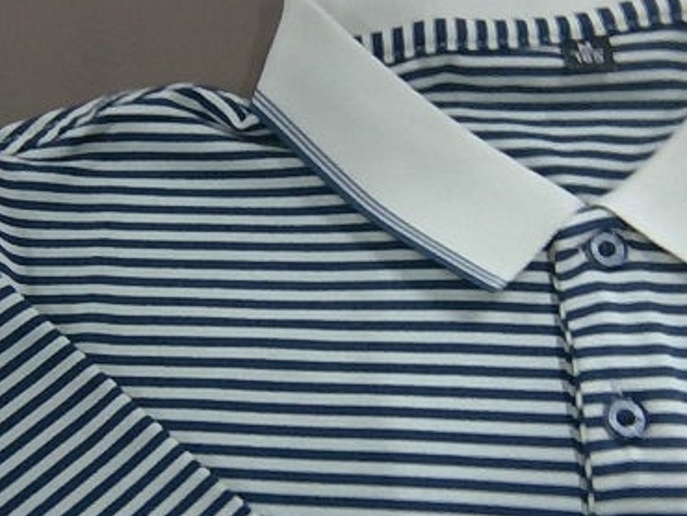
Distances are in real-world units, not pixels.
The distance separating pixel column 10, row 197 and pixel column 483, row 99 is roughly 15.3 cm.
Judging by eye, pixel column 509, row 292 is 25.7 cm from the camera.
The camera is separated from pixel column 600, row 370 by 24.3 cm.
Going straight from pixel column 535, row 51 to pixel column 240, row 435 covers 15.2 cm.
